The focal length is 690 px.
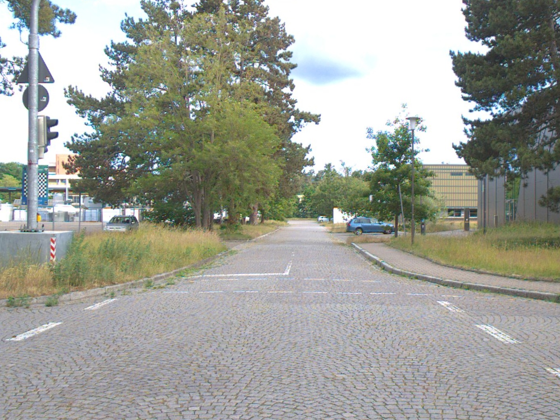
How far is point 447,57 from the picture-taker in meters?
33.4

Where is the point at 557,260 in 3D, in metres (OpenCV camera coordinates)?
(7.19, 1.24, 17.56)

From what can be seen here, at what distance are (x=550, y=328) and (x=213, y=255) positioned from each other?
746 inches

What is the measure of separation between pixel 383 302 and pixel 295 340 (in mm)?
4104

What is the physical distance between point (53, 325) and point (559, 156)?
2193 centimetres

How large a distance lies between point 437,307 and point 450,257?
1078cm

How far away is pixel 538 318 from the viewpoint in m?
10.3

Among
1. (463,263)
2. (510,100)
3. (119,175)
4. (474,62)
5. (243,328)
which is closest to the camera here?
(243,328)

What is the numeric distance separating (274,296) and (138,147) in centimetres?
3967

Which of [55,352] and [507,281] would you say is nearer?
[55,352]

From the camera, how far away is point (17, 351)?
788cm

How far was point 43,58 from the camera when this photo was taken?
15342mm

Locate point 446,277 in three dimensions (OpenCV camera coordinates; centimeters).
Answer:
(428, 166, 1756)

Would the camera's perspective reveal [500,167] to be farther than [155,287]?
Yes

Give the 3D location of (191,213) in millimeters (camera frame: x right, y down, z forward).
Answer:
(-5976, 209, 46853)

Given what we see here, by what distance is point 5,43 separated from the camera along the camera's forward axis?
20307 mm

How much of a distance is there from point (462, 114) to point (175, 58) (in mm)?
23543

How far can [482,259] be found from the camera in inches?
770

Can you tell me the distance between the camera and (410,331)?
9089mm

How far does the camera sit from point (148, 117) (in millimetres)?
42698

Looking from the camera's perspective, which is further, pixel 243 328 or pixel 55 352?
pixel 243 328

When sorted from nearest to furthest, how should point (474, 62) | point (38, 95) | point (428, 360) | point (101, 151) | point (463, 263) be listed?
point (428, 360) → point (38, 95) → point (463, 263) → point (474, 62) → point (101, 151)

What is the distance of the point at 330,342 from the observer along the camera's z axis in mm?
8244
